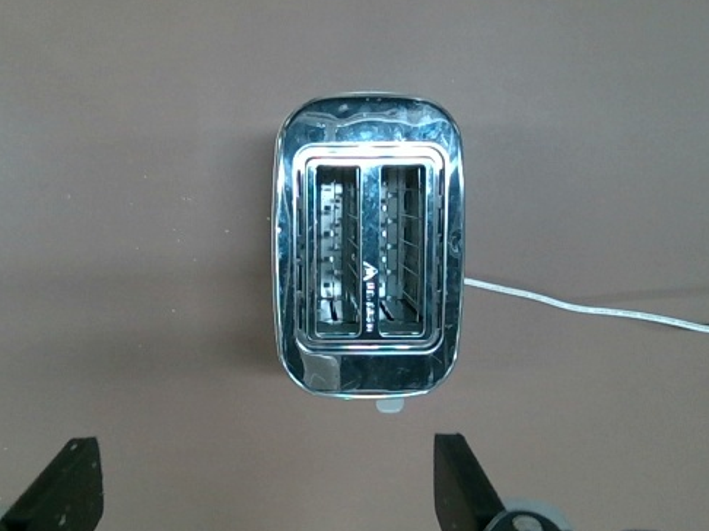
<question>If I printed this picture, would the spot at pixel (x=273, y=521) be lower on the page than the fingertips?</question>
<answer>yes</answer>
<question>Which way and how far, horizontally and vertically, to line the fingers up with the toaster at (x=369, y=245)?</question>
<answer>right: 2.6 inches / up: 0.8 inches</answer>
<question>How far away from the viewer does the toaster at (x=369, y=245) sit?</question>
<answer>around 17.9 inches</answer>
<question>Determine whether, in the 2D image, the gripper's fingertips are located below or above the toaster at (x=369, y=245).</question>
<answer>below</answer>
